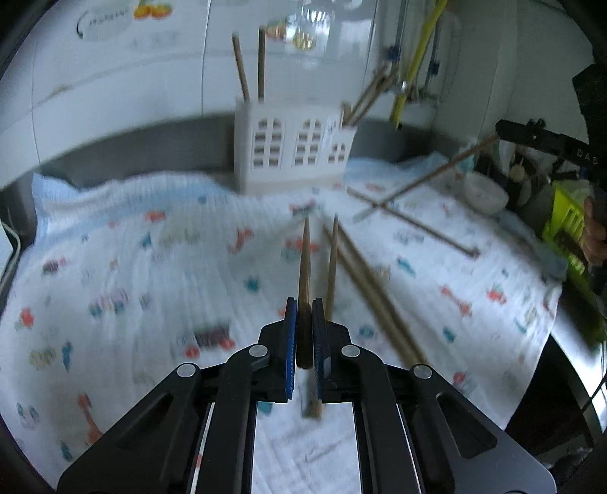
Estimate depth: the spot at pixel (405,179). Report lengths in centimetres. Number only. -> 48.9
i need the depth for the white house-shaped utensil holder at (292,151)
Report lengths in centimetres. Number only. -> 31.6
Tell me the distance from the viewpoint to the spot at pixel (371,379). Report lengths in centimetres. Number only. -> 6.4
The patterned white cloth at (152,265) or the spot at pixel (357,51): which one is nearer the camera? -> patterned white cloth at (152,265)
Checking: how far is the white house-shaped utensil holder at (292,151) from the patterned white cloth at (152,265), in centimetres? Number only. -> 23.8
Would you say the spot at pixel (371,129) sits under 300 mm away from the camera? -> no
